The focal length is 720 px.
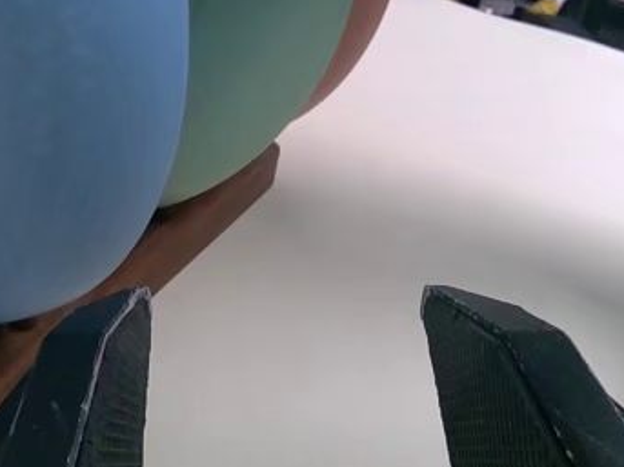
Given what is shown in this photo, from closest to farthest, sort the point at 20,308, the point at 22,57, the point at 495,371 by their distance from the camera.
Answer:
the point at 495,371 < the point at 22,57 < the point at 20,308

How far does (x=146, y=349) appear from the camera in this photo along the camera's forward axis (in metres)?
0.10

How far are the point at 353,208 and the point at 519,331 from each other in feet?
0.85

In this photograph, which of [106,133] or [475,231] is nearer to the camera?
[106,133]

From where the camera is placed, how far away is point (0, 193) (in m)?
0.14

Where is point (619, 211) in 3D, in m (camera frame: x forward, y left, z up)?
(0.398, -0.159, 0.011)

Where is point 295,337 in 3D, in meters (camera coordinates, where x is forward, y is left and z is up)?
(0.254, 0.006, -0.037)

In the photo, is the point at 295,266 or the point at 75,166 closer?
the point at 75,166

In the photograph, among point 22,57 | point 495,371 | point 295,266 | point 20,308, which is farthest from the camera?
point 295,266

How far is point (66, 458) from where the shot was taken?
0.202 feet

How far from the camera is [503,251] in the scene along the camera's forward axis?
1.104ft

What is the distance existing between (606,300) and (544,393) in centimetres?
26.8

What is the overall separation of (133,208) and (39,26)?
0.05 m

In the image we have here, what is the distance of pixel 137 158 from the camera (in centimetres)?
14.8

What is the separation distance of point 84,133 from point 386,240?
20.3cm

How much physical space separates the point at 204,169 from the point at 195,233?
4.2 centimetres

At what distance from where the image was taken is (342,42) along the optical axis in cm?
24.6

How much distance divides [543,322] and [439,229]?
0.841 ft

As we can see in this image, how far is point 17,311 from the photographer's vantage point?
17.9 centimetres

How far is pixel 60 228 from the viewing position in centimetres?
15.2

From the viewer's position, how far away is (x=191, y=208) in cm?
28.8

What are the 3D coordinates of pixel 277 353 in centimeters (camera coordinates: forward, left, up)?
(24.6, 1.2, -4.1)
